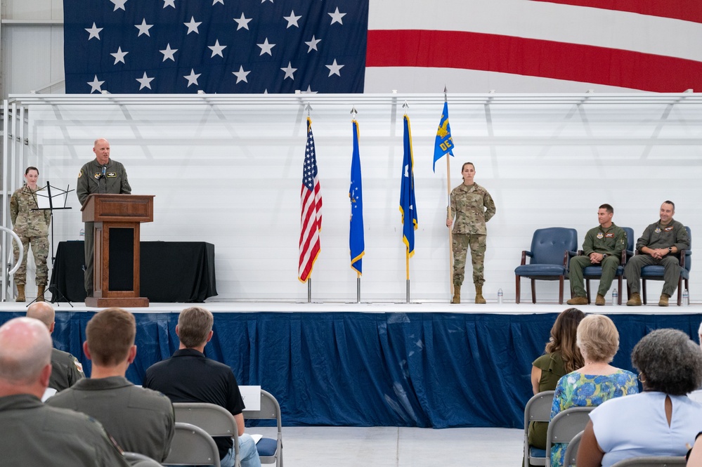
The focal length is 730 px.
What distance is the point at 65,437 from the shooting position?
157cm

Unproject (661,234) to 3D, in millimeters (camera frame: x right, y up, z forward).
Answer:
(3526, -16, 8242)

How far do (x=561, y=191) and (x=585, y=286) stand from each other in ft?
4.46

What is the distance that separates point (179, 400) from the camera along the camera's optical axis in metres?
3.16

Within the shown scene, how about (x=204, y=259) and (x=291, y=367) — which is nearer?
(x=291, y=367)

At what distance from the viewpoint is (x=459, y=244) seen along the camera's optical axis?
895 centimetres

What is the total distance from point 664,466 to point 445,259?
751 centimetres

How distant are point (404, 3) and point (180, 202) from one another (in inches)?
159

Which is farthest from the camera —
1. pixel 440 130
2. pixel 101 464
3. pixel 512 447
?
pixel 440 130

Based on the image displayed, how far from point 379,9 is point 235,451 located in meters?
7.79

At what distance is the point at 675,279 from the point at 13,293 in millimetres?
8060

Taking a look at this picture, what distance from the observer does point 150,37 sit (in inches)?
382

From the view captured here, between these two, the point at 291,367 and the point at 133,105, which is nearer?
the point at 291,367

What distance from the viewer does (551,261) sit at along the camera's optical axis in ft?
29.3

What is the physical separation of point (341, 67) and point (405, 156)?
1.63 metres

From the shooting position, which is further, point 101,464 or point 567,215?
point 567,215

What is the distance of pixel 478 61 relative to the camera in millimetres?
9750

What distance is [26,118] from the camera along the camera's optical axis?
10.1m

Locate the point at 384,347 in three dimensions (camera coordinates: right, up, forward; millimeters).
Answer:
(297, -1004, 6402)

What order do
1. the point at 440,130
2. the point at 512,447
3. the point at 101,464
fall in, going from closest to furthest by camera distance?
the point at 101,464 < the point at 512,447 < the point at 440,130

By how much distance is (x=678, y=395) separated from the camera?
7.37 ft

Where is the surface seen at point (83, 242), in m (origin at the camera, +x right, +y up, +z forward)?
(-3.19, -0.11, 8.66)

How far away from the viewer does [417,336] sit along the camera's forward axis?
6.40 m
